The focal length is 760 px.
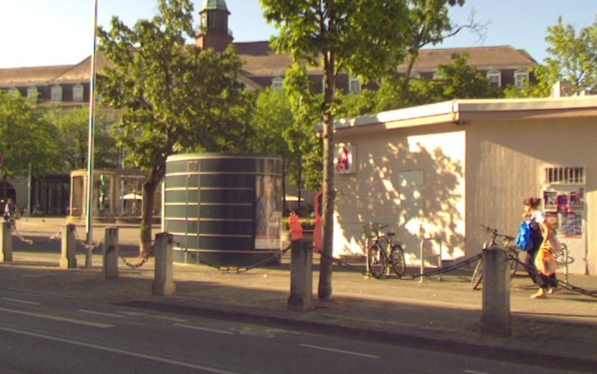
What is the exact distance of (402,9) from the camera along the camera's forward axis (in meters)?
12.2

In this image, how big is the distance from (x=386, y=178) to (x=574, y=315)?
395 inches

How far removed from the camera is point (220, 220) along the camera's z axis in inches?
718

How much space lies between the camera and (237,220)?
1818 cm

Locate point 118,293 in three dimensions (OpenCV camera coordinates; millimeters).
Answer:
(-3414, 1944, 14171)

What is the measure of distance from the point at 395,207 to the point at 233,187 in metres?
5.10

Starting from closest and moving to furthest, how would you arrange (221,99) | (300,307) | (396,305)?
(300,307), (396,305), (221,99)

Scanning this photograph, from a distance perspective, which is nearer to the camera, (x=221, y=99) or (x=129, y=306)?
(x=129, y=306)

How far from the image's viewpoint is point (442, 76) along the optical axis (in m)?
30.2

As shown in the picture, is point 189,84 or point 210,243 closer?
point 210,243

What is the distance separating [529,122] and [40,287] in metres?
11.6

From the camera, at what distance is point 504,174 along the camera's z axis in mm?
18992

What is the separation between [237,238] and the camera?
59.6 ft

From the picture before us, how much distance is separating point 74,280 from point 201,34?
9.79m

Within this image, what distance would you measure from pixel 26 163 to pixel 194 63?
6075 cm

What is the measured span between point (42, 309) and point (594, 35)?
30.0 m

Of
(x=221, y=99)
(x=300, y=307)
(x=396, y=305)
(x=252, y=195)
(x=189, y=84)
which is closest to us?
(x=300, y=307)

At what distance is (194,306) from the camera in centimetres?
1204

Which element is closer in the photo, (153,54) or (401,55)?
(401,55)

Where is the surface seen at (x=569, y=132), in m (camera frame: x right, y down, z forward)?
(6.24, -1.25, 18.59)

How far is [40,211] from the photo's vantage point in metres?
73.1

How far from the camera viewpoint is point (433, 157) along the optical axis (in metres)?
20.1

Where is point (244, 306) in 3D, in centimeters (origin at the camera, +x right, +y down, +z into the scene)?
(-89, 185, 1226)
